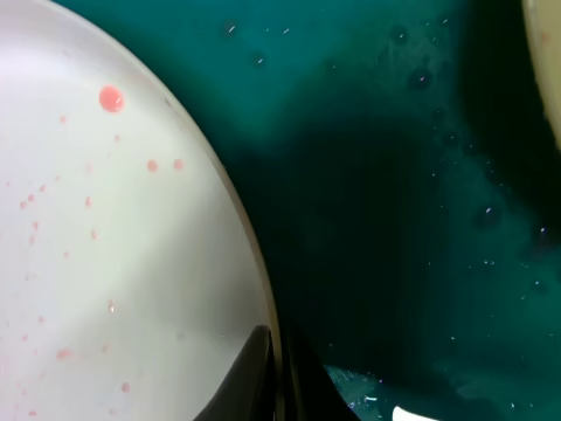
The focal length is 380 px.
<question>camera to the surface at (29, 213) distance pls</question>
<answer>The surface at (29, 213) sits about 0.111 m away.</answer>
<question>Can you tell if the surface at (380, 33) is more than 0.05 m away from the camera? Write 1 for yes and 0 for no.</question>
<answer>1</answer>
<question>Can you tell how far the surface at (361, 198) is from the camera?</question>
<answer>The camera is 0.089 m from the surface at (361, 198).</answer>
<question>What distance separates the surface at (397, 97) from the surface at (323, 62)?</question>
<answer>It comes to 0.019 m.</answer>
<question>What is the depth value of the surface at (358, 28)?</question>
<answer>Its depth is about 0.084 m.</answer>
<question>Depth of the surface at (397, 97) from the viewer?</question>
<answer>Depth: 0.084 m.</answer>
